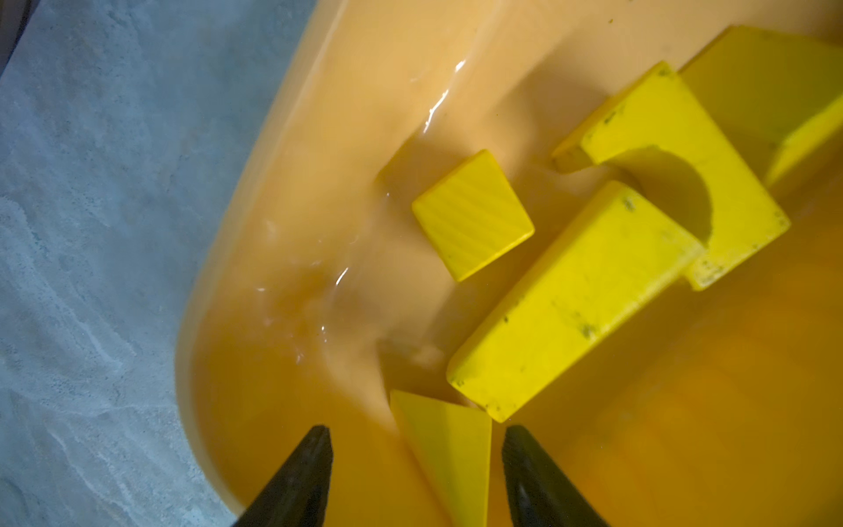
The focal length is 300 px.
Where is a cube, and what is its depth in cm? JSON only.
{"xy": [472, 214], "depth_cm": 9.5}
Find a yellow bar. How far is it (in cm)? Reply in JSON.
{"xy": [570, 296], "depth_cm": 10.2}
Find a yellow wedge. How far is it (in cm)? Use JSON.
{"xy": [449, 461], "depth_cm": 11.4}
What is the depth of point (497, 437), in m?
0.14
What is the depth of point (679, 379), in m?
0.12
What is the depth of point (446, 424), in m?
0.12
